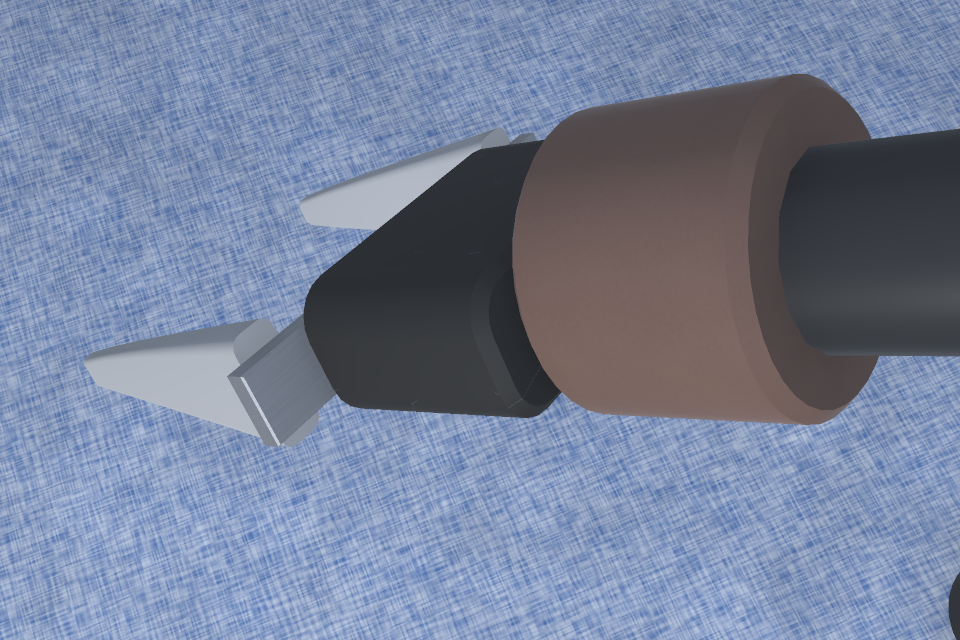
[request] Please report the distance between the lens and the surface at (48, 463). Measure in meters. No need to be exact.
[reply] 0.66
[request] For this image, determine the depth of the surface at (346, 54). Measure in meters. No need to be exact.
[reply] 0.77
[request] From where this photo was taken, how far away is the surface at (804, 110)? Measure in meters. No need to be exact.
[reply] 0.23
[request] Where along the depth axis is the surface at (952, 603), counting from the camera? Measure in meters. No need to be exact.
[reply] 0.62
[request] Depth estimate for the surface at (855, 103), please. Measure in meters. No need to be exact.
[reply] 0.76
